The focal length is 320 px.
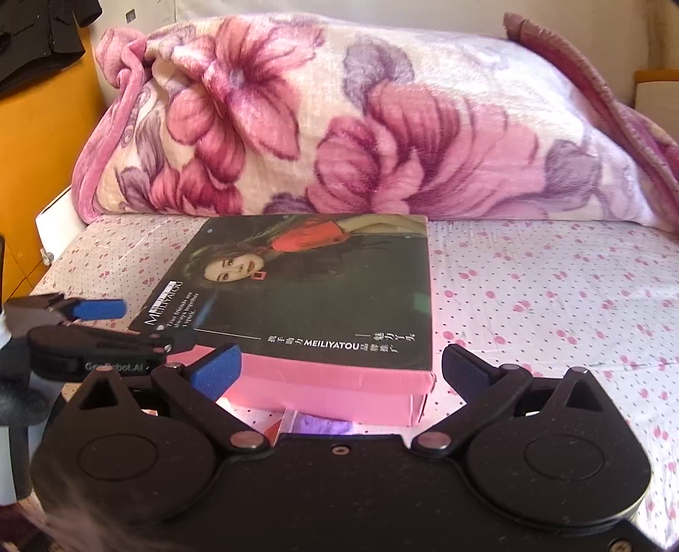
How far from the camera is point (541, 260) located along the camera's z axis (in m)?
0.418

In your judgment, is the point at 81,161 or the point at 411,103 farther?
the point at 81,161

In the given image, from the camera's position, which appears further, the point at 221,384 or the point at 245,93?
the point at 245,93

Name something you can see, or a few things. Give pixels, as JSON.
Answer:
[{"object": "orange cabinet", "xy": [43, 148]}]

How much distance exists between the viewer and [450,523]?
35 millimetres

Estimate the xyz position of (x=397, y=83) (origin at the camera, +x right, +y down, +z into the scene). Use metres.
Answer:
(0.090, -0.308, 0.434)

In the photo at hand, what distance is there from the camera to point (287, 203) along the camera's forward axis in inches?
21.36

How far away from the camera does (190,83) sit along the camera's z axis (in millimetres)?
518

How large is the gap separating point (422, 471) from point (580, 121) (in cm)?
62.0

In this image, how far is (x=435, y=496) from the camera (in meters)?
0.042

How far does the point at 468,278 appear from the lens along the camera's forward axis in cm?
41.4

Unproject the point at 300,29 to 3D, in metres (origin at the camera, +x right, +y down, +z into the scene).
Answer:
(-0.080, -0.483, 0.480)

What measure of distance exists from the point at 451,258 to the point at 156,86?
2.635 feet

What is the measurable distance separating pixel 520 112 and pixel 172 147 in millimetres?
658

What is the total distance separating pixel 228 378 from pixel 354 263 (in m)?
0.197

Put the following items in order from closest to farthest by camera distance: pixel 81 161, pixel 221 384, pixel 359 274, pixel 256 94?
pixel 221 384, pixel 359 274, pixel 256 94, pixel 81 161

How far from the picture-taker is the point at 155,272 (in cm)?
50.7

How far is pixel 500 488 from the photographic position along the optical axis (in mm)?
39
